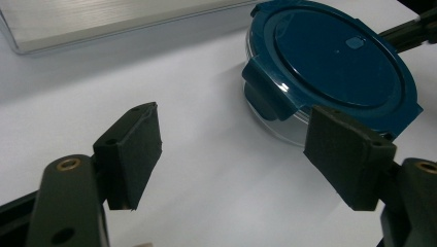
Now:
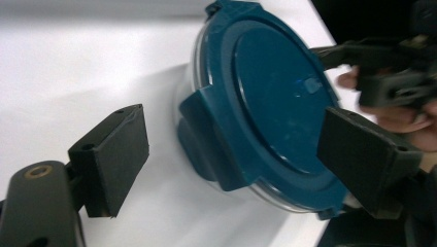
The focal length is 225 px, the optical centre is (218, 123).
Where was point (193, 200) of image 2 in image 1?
[267, 154]
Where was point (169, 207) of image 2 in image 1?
[249, 158]
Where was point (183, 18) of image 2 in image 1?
[240, 30]
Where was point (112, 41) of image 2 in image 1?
[194, 56]
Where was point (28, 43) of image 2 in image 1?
[151, 67]
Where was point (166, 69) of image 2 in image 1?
[233, 67]
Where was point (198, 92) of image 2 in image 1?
[250, 59]
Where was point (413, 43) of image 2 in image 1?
out of view
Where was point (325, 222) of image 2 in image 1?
hidden
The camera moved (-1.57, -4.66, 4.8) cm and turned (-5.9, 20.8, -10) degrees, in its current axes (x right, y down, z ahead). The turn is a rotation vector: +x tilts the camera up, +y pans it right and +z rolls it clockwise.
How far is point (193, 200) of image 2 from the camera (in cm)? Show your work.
Same point in image 1: (267, 154)
Lens distortion: small
Without the rotation = (267, 154) rotated by (5.9, -20.8, 10) degrees = (181, 131)
Disparity in y = 131 - 200 = -69 px
Pixels from centre = 131 - 123 = 8 px
Depth = (focal length × move down - pixels from centre × move ahead) / disparity = (225 × (-4.66) - 8 × 4.8) / (-69) = (-1048.5 - 38.4) / (-69) = -1086.9 / (-69) = 15.8 cm
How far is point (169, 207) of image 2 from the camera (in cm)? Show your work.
Same point in image 1: (249, 158)
Lens distortion: small
Without the rotation = (249, 158) rotated by (5.9, -20.8, 10) degrees = (162, 133)
Disparity in y = 133 - 207 = -74 px
Pixels from centre = 133 - 123 = 10 px
Depth = (focal length × move down - pixels from centre × move ahead) / disparity = (225 × (-4.66) - 10 × 4.8) / (-74) = (-1048.5 - 48) / (-74) = -1096.5 / (-74) = 14.8 cm
